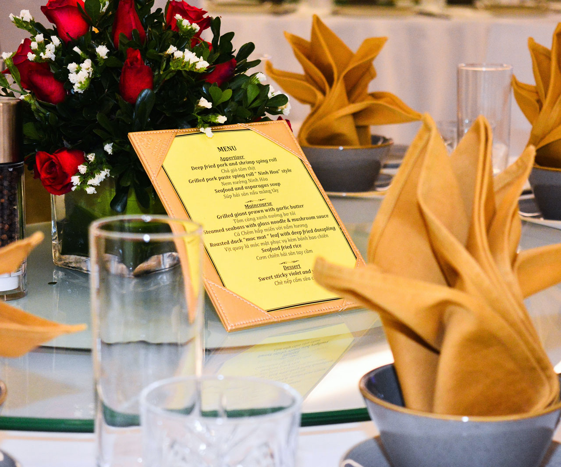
### Camera distance of the fan folded napkin seen at (338,89) (cm)?
Estimated at 143.5 cm.

### how far the glass vase seen at (80,219) from the clear drinking glass seen at (487,104)
Use cm.
Straight line: 53.9 cm.

### Where along the depth axis is the surface at (292,306), counting from the camera (cm)?
108.0 cm, roughly.

### What's the range from the camera to the clear drinking glass seen at (487,104) (cm)?
The depth is 141.3 cm.

### What distance is the glass vase from the camera at (cm)?
116.9 cm, roughly.

### How much distance separates the camera from the tan leather menu holder (cm)?
That's 110.9 cm.

### Please report the distance between the lens and the gray ceramic bowl seen at (349,164). Use cm.
About 141.6 cm from the camera.

